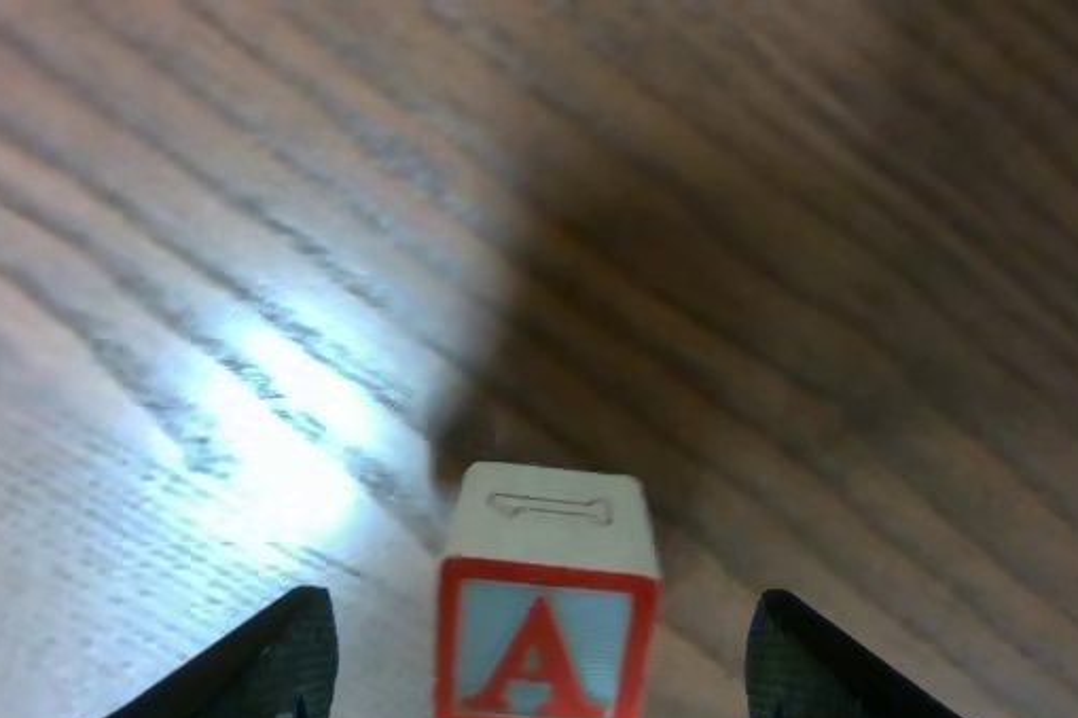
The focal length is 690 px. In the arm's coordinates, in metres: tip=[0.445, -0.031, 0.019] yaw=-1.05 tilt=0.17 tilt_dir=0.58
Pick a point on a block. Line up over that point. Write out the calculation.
Block: at (549, 627)
Spot straight below the gripper: (528, 624)
Error right in the image ≈ 0.002 m
Error up in the image ≈ 0.001 m
Image right, in the arm's axes = (cos(yaw), sin(yaw)) = (cos(-1.05), sin(-1.05)) = (0.498, -0.867)
Image up, in the arm's axes = (-sin(yaw), cos(yaw)) = (0.867, 0.498)
Move = error right · image right + error up · image up = 0.002 · (0.498, -0.867) + 0.001 · (0.867, 0.498) = (0.002, -0.001) m
Goal = tip + move = (0.445, -0.031) + (0.002, -0.001) = (0.447, -0.032) m
Length of the move = √(0.002² + (-0.001)²) = 0.002 m
Already lined up (within 0.02 m)? 0.002 < 0.02, so yes
